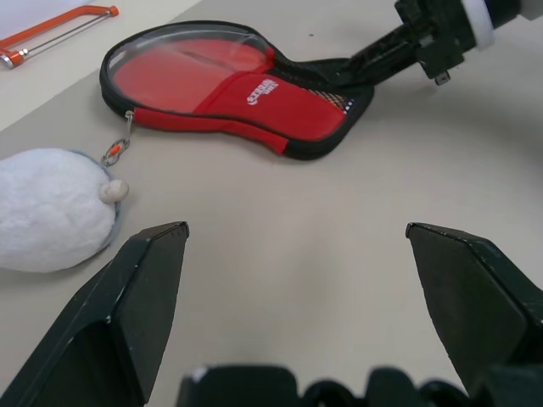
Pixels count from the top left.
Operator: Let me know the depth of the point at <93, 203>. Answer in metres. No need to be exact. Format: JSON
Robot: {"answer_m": 0.21}
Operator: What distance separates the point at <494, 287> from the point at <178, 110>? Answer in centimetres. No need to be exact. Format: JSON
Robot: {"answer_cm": 28}
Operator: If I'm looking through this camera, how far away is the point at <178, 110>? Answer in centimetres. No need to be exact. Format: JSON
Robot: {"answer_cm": 30}
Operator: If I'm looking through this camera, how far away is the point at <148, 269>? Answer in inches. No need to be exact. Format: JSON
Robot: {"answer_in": 3}
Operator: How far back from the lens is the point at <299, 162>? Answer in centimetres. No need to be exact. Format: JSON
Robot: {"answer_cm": 26}
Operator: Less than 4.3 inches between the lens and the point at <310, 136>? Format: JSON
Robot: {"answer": false}
